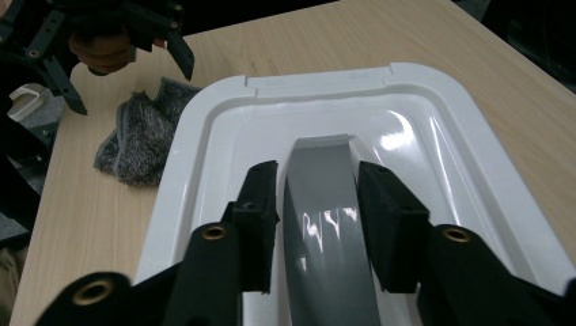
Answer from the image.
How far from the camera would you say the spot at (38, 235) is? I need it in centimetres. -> around 28.6 cm
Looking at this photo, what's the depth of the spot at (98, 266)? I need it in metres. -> around 0.262 m
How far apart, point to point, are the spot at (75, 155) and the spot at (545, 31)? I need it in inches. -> around 67.6 in
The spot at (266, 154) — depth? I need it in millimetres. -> around 150 mm
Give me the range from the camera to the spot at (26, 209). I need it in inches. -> around 19.4 in
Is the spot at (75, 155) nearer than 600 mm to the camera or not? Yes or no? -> yes
